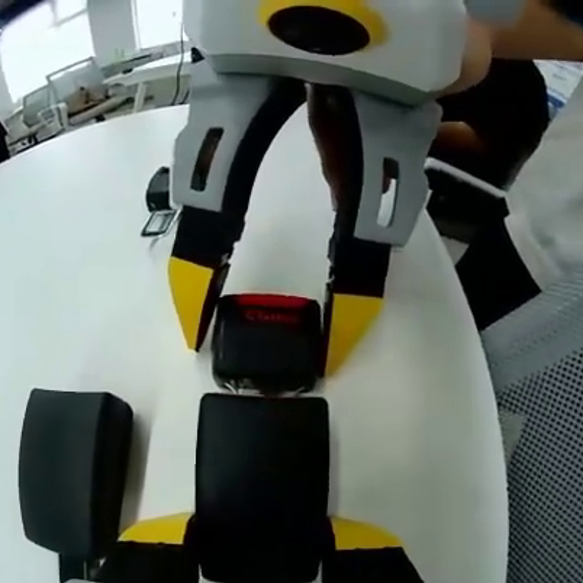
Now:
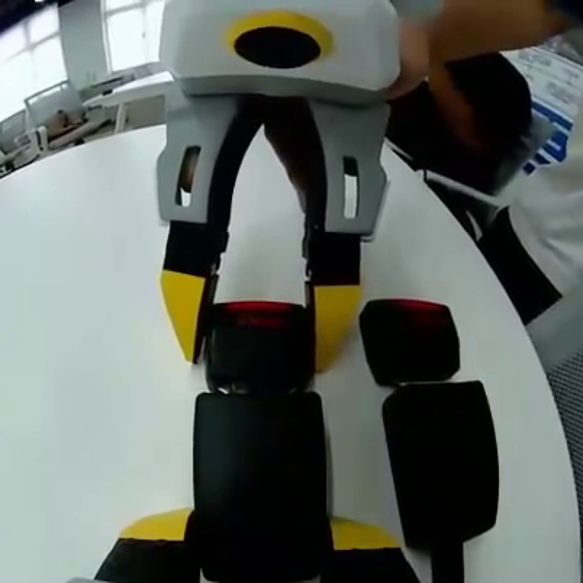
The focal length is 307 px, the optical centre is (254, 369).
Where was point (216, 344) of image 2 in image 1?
moved
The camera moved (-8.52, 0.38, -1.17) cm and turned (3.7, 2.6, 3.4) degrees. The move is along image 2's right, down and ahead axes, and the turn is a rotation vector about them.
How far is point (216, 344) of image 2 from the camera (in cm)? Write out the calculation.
Same point in image 1: it moved, so can't triangulate
Depth by eye: about 13.7 cm
